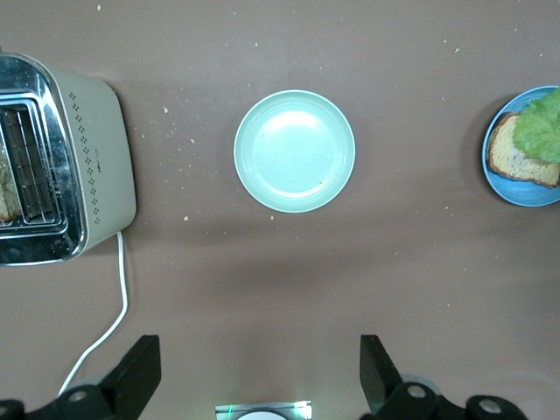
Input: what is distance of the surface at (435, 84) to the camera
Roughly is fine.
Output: Approx. 0.56 metres.
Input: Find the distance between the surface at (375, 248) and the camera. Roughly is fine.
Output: Approx. 0.62 metres.
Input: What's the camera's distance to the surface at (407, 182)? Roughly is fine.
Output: Approx. 0.59 metres.
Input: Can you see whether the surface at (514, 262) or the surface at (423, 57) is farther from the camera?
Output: The surface at (514, 262).
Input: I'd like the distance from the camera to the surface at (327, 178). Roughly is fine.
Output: Approx. 0.58 metres.
